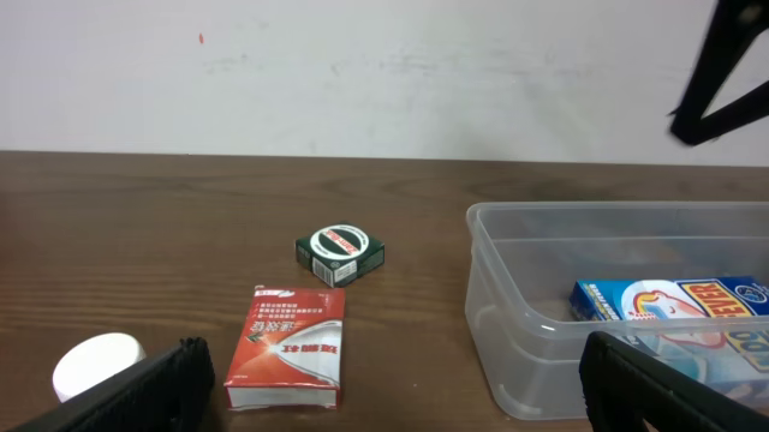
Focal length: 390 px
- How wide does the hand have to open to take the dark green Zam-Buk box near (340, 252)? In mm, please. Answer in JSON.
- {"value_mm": 68}
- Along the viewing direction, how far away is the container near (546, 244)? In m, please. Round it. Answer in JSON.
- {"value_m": 0.33}
